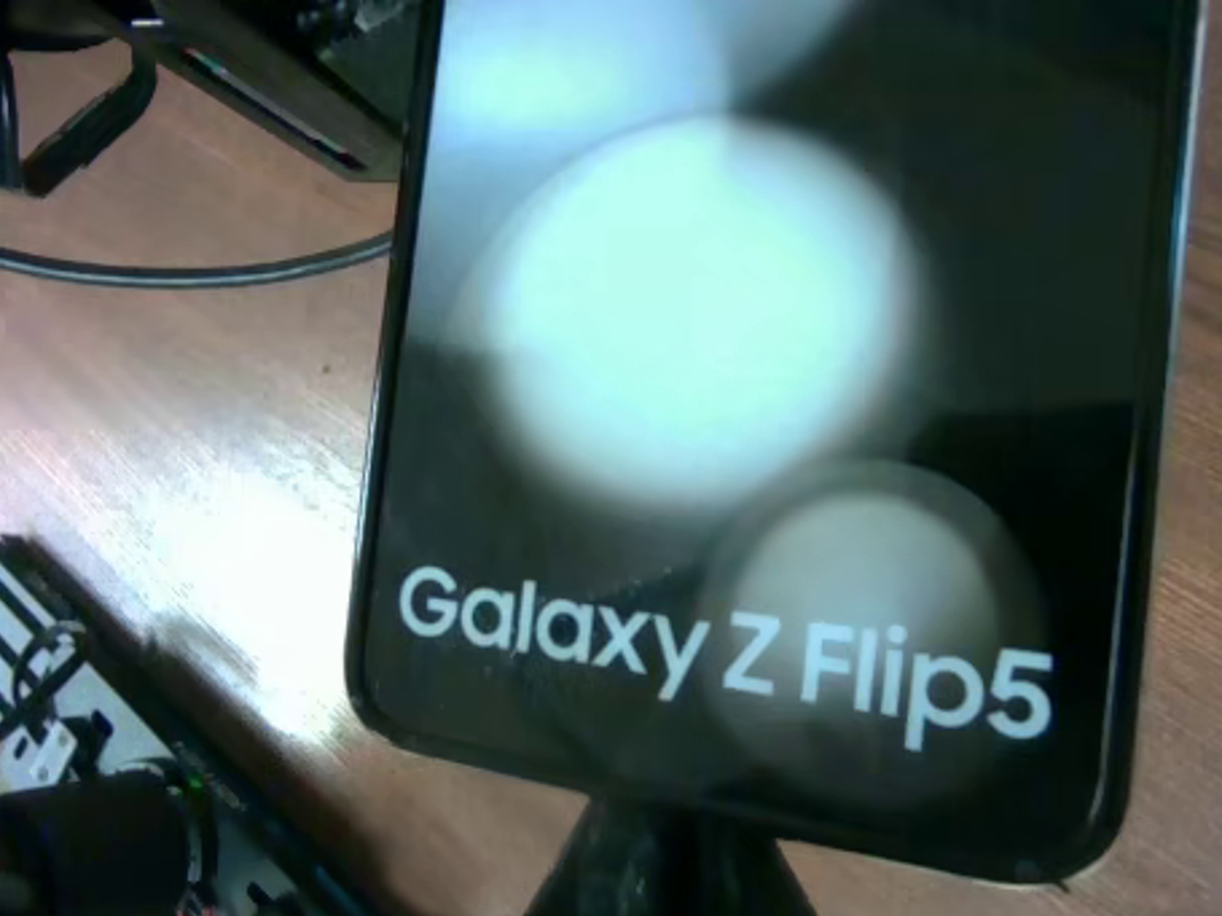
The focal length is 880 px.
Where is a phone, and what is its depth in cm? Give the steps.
Pixel: (756, 568)
Edge pixels: (381, 368), (1158, 447)
Size in the image = √((1158 - 381)² + (447 - 368)²) = 781 px
True size ≈ 7.1 cm
Depth = focal length · true size / size in the image = 880 · 7.1 / 781 = 8.0 cm
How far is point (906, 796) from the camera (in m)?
0.070
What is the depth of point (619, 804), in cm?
7.8
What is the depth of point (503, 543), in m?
0.082
